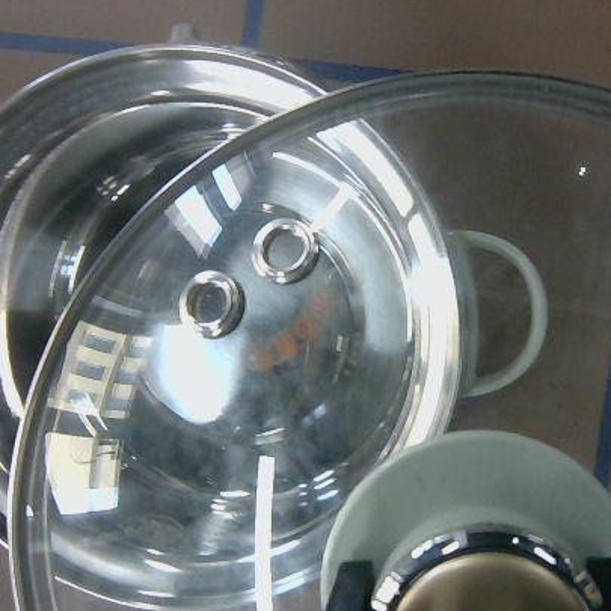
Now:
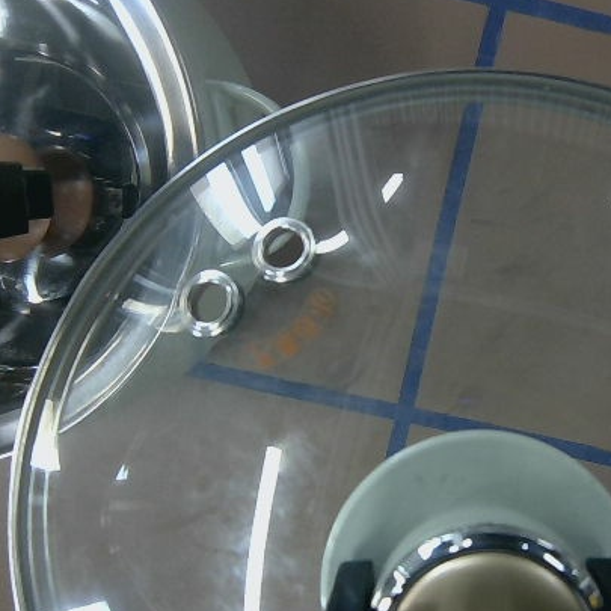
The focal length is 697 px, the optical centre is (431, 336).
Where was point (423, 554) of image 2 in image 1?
moved
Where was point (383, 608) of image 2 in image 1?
moved
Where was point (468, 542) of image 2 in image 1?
moved
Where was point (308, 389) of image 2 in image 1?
hidden
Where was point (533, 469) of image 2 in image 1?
moved
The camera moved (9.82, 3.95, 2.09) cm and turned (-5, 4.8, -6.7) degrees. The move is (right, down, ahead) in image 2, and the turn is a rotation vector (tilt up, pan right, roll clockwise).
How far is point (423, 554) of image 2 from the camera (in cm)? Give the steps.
In image 1: it moved, so can't triangulate
Estimated depth ≈ 13.3 cm
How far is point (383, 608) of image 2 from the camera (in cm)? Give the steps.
In image 1: it moved, so can't triangulate
Estimated depth ≈ 13.1 cm
